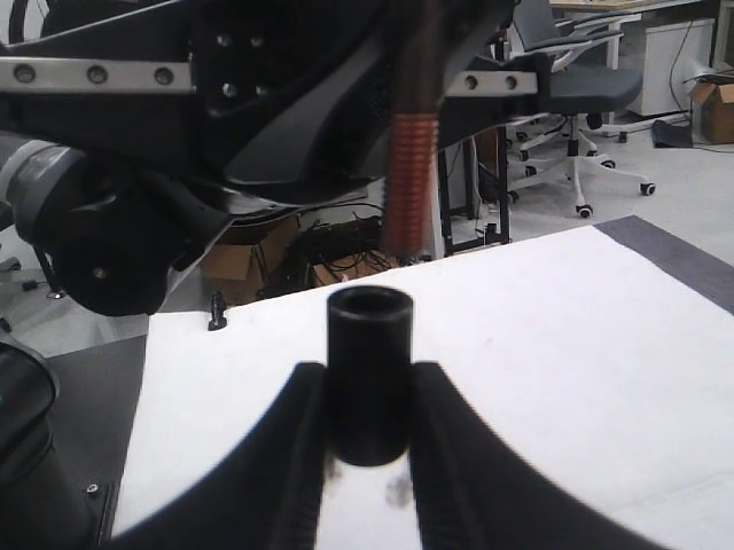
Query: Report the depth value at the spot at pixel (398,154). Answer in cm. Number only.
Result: 10.6
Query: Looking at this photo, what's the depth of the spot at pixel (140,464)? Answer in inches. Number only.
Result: 20.0
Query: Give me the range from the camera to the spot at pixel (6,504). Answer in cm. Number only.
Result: 36.7
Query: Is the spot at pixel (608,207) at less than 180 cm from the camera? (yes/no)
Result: no
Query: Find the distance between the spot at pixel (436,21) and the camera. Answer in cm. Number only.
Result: 9.6
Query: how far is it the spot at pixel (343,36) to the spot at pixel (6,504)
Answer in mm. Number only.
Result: 408
